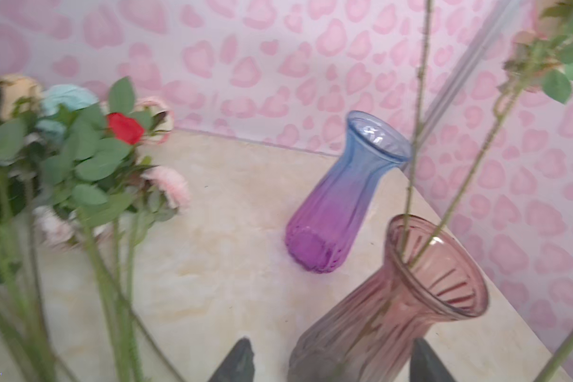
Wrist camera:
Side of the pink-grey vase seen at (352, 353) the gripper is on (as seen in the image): left
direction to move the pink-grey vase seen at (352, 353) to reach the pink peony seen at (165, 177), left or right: left
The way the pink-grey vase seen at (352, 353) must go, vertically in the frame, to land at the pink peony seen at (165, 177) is up.
